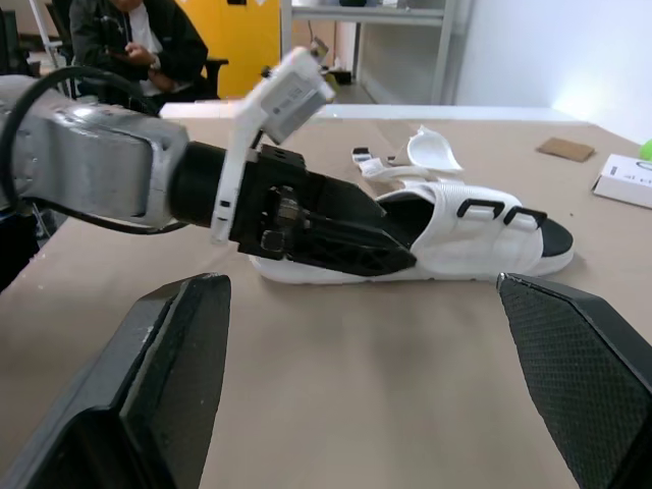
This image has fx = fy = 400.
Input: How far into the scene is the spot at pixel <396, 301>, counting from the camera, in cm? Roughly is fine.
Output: 28cm
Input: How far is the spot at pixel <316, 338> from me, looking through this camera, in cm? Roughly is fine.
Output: 25cm
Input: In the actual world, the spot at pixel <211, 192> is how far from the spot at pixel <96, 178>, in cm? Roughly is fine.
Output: 6cm
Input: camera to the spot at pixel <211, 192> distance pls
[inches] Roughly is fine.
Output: 9in
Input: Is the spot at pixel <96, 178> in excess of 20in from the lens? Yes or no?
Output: no
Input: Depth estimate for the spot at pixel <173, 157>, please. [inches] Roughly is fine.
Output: 8in
